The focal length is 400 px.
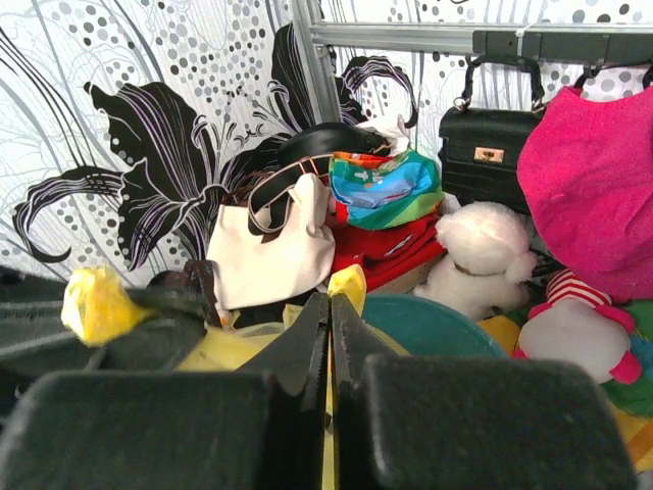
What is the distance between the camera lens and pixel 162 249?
30.78 inches

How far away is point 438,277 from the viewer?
66.2cm

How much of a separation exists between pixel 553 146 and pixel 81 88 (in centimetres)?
64.0

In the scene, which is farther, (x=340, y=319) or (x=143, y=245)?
(x=143, y=245)

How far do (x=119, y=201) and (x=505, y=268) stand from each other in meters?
0.64

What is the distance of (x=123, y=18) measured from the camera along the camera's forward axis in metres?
0.58

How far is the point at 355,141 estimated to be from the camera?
72.5cm

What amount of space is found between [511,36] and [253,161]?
53.2cm

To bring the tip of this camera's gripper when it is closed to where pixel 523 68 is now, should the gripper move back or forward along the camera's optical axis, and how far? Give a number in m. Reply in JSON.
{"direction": "forward", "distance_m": 0.311}

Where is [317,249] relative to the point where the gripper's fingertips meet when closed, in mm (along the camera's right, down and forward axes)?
(-16, -20, 488)

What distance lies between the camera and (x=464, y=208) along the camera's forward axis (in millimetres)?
594

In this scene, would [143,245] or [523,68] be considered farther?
[143,245]

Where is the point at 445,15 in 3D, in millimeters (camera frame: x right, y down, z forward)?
(167, -334, 558)

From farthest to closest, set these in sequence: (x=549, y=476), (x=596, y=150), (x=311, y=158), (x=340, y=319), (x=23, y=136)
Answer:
(x=311, y=158) → (x=23, y=136) → (x=596, y=150) → (x=340, y=319) → (x=549, y=476)

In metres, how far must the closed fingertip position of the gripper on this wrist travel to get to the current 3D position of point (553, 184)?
0.34

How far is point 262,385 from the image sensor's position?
0.116 ft

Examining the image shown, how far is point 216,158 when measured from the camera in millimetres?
777

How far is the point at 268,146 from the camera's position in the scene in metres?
0.84

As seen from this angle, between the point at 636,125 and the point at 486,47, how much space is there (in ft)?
0.71

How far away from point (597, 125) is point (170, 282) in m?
0.71

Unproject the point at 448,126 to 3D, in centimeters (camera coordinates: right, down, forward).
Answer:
(17.6, -18.2, 57.7)

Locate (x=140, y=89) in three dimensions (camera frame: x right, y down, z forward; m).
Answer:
(-0.305, -0.261, 0.637)

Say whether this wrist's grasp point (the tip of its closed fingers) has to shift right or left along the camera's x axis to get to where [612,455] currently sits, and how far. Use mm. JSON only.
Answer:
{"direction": "right", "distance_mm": 21}

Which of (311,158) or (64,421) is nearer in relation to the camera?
(64,421)

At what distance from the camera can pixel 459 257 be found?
23.51 inches

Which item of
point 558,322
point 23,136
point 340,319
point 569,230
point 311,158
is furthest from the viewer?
point 311,158

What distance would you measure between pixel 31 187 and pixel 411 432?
0.74m
